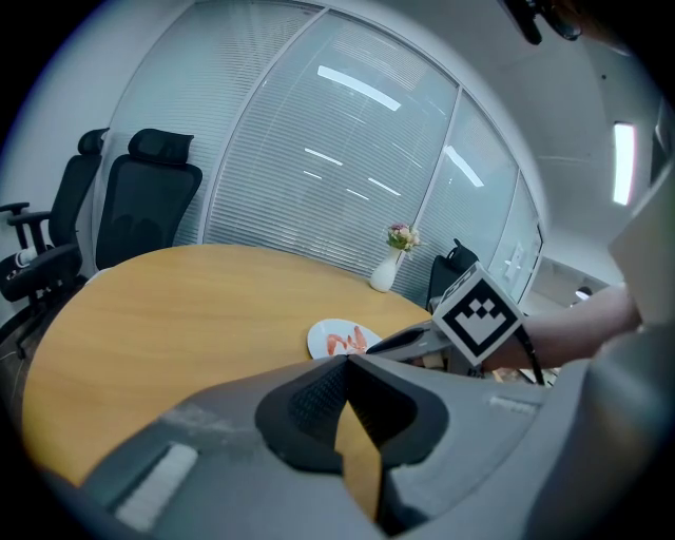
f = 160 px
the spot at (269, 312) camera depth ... 0.266 m
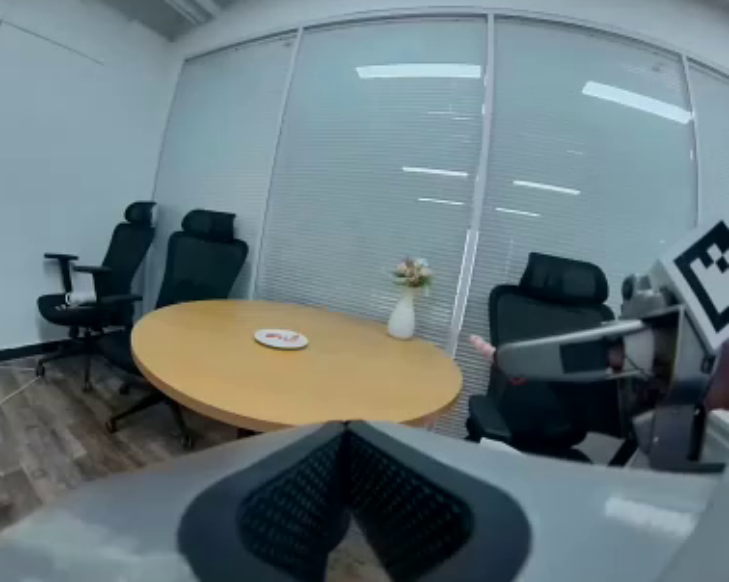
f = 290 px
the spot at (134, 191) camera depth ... 1.709 m
